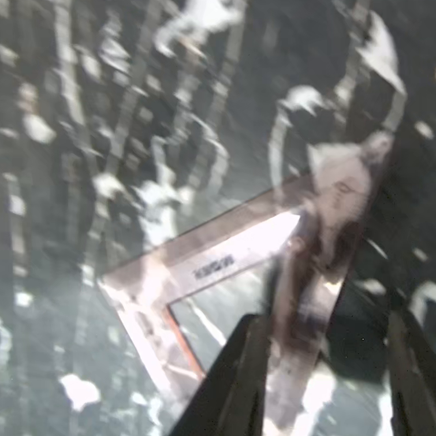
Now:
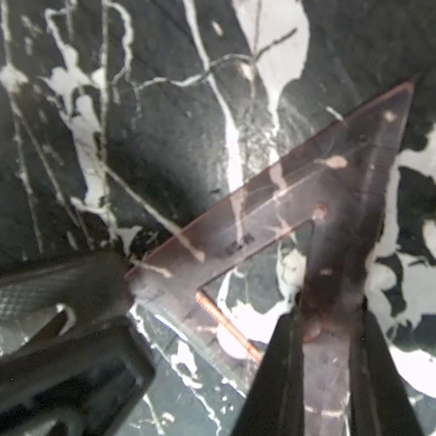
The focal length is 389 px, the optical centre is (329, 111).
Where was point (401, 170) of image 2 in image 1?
[426, 301]
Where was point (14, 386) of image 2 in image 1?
moved
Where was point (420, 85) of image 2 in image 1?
out of view
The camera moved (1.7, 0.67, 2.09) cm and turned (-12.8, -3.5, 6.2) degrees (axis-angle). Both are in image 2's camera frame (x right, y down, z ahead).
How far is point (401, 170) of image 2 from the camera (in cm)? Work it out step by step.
In image 1: (426, 301)
Lens distortion: small, but non-square pixels can throw off triangulation
Depth by eye ≈ 6.7 cm
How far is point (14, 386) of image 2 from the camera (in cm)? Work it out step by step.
In image 1: it moved, so can't triangulate
Depth by eye ≈ 7.1 cm
